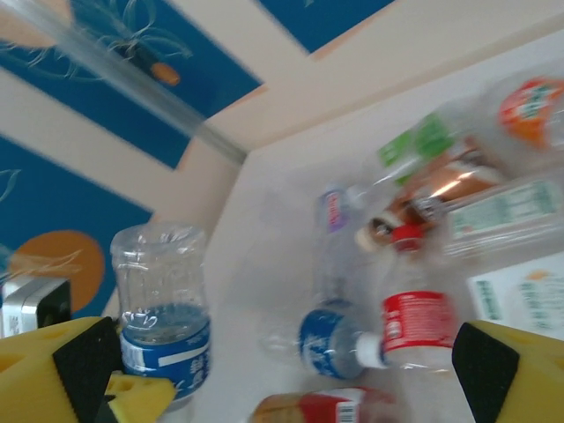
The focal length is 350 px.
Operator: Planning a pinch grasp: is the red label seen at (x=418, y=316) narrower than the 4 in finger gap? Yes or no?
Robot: Yes
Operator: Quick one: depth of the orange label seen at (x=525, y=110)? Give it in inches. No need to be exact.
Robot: 12 in
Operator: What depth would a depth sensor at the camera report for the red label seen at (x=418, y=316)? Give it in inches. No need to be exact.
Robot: 11 in
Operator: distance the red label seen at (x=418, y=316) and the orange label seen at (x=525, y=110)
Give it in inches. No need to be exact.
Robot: 8 in
